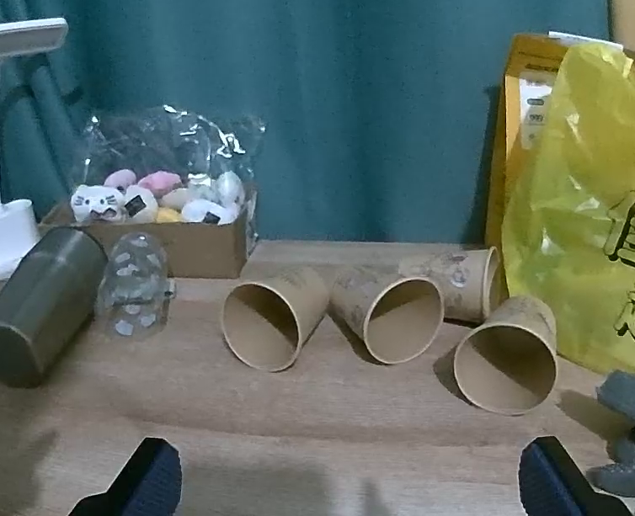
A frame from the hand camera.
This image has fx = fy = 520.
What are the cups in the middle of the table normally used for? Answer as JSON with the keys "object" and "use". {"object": "cup", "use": "holding drinks"}
What distance is the point at column 541, row 433 from the camera at in cm? Roughly is fine. 31 centimeters.
Where along the depth axis is the point at column 95, row 341, counting from the camera in cm? Roughly is fine. 45 centimeters.
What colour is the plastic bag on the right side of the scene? The plastic bag is yellow.
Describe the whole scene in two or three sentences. Four brown paper cups lie on their sides on a wooden surface, with a dark cylindrical container and a clear plastic item to their left. Behind them are an open cardboard box of small soft-looking items and a plastic bag, set against a hanging curtain. Two dark gripper tips show at the bottom edge.
Tell me the distance from the viewpoint to the grey metal tumbler at column 41, row 306. Report lengths in cm. Roughly is fine. 39 centimeters.
